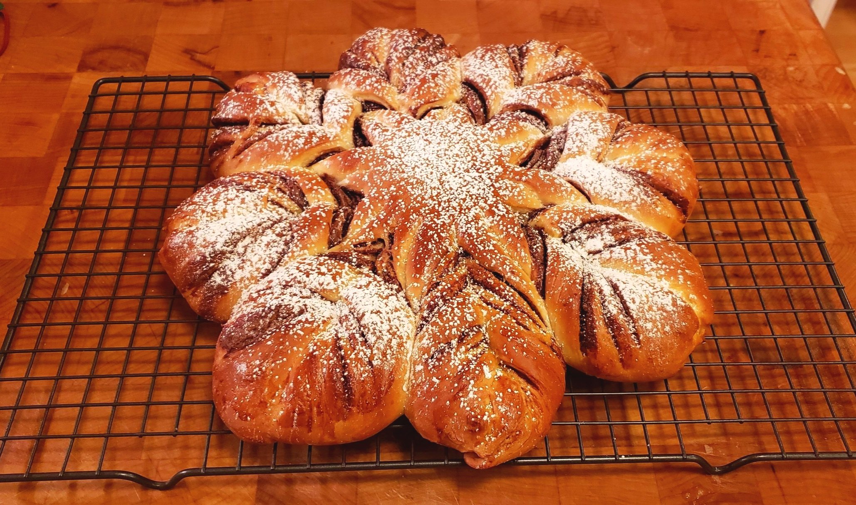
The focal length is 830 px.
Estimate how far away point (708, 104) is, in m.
0.626
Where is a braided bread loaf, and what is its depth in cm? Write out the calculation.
Position in the image: (433, 247)
Endpoints: (164, 264), (681, 225)
Span in the image = sqrt((681 - 164)^2 + (264 - 225)^2) = 518 px
Actual span ≈ 29.0 cm
Distance from the camera = focal length * actual span / span in the image = 830 * 29.0 / 518 = 46.5 cm
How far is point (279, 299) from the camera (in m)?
0.436
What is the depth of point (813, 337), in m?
0.495
